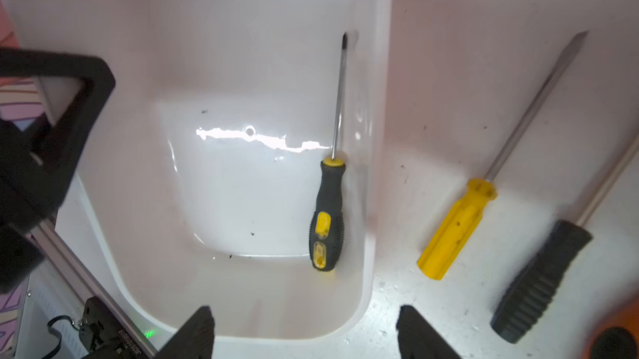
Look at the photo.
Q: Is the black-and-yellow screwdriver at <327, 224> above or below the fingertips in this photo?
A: Above
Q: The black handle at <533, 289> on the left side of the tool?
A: Nope
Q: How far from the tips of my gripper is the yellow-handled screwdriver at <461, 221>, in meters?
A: Around 0.116 meters
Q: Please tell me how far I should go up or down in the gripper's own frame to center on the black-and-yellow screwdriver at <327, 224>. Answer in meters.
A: Down by 0.026 meters
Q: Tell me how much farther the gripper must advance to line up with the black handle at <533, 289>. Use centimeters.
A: Around 4.2 centimeters
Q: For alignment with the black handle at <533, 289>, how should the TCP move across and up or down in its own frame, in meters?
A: Right by 0.125 meters, down by 0.033 meters
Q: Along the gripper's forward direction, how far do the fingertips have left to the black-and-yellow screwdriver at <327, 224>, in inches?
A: Around 3.5 inches
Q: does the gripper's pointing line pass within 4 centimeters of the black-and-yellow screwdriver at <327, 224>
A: Yep
